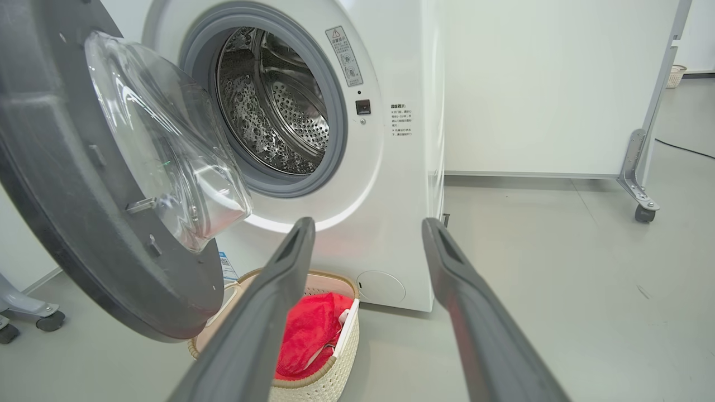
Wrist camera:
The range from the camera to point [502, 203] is 968 millimetres.
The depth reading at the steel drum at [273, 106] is 791 millimetres.
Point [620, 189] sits 924 millimetres from the camera.
